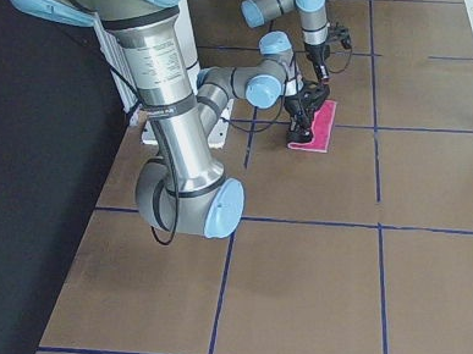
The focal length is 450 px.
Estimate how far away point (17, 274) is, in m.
1.086
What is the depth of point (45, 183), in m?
1.171
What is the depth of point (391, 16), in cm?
186.5
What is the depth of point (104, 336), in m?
1.061
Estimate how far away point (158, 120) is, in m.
0.736
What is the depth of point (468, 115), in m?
1.512
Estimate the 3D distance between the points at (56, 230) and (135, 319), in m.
0.388
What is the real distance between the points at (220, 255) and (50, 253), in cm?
47.5
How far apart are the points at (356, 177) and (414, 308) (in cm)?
44.3
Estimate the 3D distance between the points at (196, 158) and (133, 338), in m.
0.508
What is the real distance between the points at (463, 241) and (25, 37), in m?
1.173
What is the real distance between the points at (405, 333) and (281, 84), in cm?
66.1
